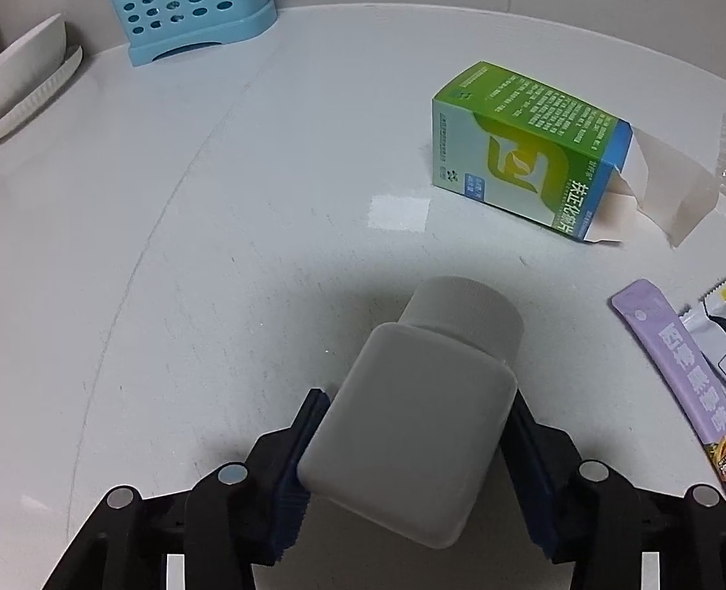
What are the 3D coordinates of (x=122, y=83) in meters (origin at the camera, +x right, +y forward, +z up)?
(-0.239, 0.293, 0.201)

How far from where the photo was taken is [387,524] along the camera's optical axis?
0.072m

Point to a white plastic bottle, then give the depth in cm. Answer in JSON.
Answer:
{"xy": [415, 416], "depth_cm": 8.3}

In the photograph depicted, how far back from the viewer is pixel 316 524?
0.358ft

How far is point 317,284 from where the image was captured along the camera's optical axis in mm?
154

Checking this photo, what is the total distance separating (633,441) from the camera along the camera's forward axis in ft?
0.359

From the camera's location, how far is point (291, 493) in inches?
2.98

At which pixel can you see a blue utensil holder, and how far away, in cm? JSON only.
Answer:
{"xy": [188, 2], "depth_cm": 25.9}

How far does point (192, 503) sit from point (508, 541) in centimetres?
9.2

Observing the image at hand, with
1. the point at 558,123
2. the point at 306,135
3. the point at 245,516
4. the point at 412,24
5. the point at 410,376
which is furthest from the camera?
the point at 412,24

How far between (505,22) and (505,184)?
0.259 m

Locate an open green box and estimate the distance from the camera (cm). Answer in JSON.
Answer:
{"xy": [532, 151], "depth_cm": 12.7}

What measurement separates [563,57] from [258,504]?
0.347 meters

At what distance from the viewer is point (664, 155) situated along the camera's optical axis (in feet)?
0.413

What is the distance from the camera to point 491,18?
0.293 metres

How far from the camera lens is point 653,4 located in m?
0.232

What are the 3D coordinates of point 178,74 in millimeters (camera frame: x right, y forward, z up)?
(-163, 277, 186)

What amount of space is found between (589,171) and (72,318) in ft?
0.757

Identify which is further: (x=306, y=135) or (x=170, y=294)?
(x=306, y=135)

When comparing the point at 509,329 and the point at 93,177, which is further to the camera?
the point at 93,177
